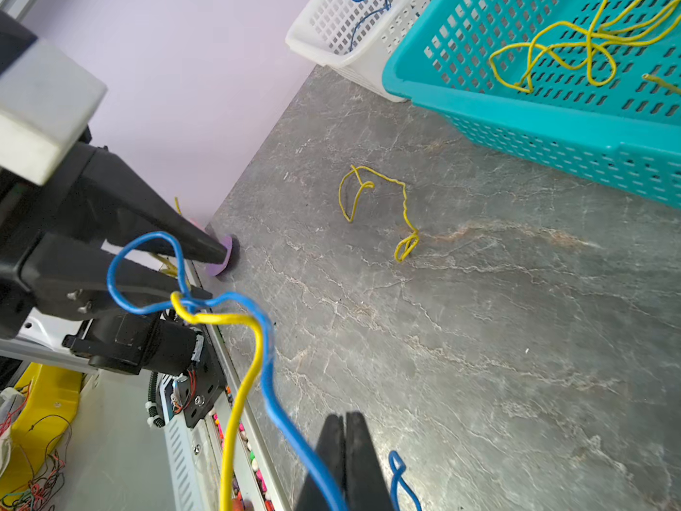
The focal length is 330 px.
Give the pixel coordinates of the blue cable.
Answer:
(275, 403)

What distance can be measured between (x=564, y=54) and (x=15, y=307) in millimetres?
436

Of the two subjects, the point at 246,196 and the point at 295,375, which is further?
the point at 246,196

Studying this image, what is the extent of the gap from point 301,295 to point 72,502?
20.21 inches

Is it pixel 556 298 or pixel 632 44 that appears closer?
pixel 556 298

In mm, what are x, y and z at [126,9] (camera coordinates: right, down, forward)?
(-347, -374, 523)

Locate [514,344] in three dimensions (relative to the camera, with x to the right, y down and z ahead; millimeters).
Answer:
(121, 57, 228)

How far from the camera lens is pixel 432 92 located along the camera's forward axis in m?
0.23

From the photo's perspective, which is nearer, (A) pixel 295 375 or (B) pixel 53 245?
(B) pixel 53 245

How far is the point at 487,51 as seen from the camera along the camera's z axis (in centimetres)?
30.0

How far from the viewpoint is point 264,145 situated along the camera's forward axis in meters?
0.65

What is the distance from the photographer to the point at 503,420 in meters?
0.21

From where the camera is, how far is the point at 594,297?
8.26 inches

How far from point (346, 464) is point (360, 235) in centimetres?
29.9

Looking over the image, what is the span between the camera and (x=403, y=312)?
29.5 centimetres

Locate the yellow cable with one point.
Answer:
(234, 420)

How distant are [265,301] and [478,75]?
34.1cm

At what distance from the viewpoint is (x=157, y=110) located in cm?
59.3

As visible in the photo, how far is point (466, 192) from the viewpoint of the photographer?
0.996 feet
